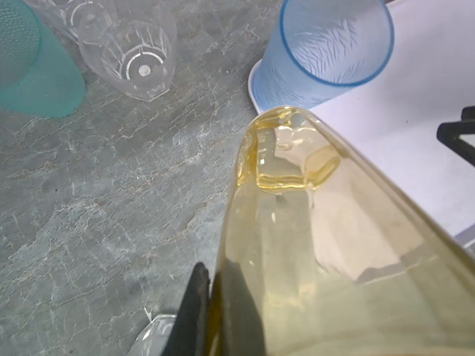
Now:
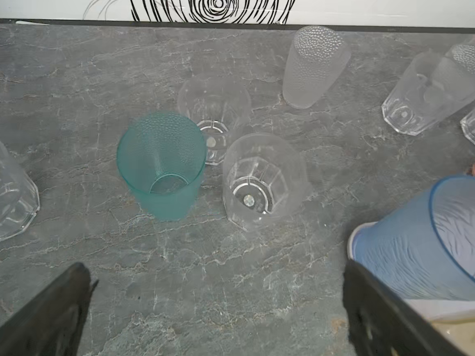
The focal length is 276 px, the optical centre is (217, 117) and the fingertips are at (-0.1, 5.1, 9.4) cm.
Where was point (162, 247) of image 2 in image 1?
[66, 141]
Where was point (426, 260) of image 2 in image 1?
[287, 75]
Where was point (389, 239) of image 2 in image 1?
[266, 66]
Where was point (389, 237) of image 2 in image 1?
[266, 64]
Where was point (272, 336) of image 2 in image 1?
[187, 179]
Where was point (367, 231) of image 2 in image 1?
[260, 65]
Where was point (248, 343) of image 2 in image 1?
[167, 191]
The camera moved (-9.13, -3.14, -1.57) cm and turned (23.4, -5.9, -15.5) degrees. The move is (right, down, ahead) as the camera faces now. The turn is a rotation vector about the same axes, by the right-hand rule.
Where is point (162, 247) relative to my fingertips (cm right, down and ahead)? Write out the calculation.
Match in image 1: (66, 141)
Lens distortion: small
Corrected for the turn = (66, 141) rotated by (-23.4, 5.9, 15.5) degrees = (73, 218)
Disparity in x = 73 − 162 = -89 px
Pixels from centre = 73 − 217 = -144 px
Depth = (focal length × move right − pixels from centre × move ahead) ÷ disparity = (276 × (-9.13) − (-144) × (-1.57)) ÷ (-89) = (-2519.88 − 226.08) ÷ (-89) = -2745.96 ÷ (-89) = 30.9 cm
Right of the camera ≈ -6.2 cm
Down from the camera ≈ 13.6 cm
Offset = (right, down, depth) − fingertips = (-6.2, 13.6, 30.9) − (-0.1, 5.1, 9.4) = (-6.1, 8.5, 21.5) cm
If I closed now, would that point be between the fingertips? no
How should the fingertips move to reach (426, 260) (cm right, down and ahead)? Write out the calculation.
Match in image 1: (287, 75)
Lens distortion: small
Corrected for the turn = (287, 75) rotated by (-23.4, 5.9, 15.5) degrees = (315, 215)
Disparity in x = 315 − 426 = -111 px
Pixels from centre = 315 − 217 = 98 px
Depth = (focal length × move right − pixels from centre × move ahead) ÷ disparity = (276 × (-9.13) − 98 × (-1.57)) ÷ (-111) = (-2519.88 − (-153.86)) ÷ (-111) = -2366.02 ÷ (-111) = 21.3 cm
Right of the camera ≈ 16.2 cm
Down from the camera ≈ 10.4 cm
Offset = (right, down, depth) − fingertips = (16.2, 10.4, 21.3) − (-0.1, 5.1, 9.4) = (16.3, 5.3, 11.9) cm
If I closed now, would that point be between the fingertips? no
